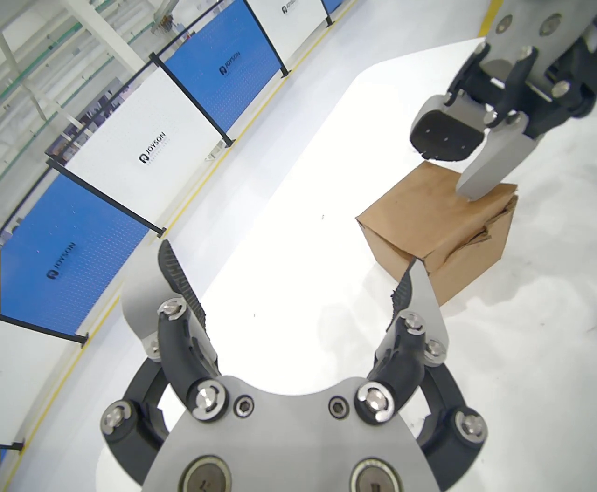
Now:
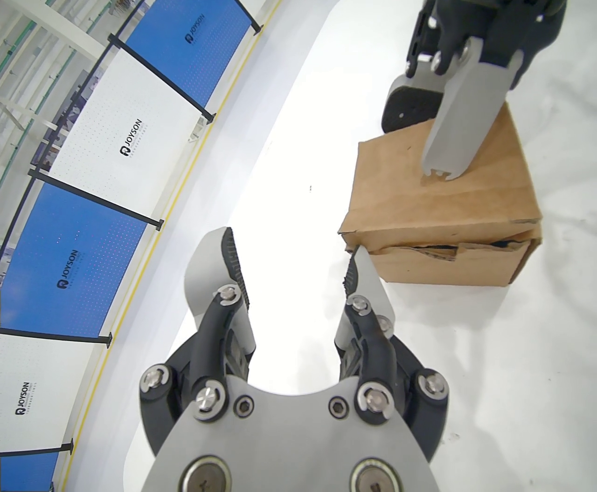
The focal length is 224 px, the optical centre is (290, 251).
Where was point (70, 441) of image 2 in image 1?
[21, 441]
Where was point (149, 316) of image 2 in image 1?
hidden
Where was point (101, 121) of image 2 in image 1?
[127, 128]
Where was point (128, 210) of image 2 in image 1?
[134, 213]
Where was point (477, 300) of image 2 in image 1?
[447, 317]
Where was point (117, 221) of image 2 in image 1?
[120, 222]
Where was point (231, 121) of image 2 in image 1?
[248, 149]
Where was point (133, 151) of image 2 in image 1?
[151, 160]
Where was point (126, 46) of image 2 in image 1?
[164, 66]
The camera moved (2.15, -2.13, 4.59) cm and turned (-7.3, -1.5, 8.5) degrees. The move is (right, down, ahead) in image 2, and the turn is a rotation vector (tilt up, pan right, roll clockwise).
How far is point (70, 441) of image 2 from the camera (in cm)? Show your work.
Same point in image 1: (21, 441)
Lens distortion: too large to triangulate
Depth by eye ≈ 223.2 cm
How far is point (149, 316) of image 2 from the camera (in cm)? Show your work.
Same point in image 1: hidden, so can't triangulate
Depth by eye ≈ 196.3 cm
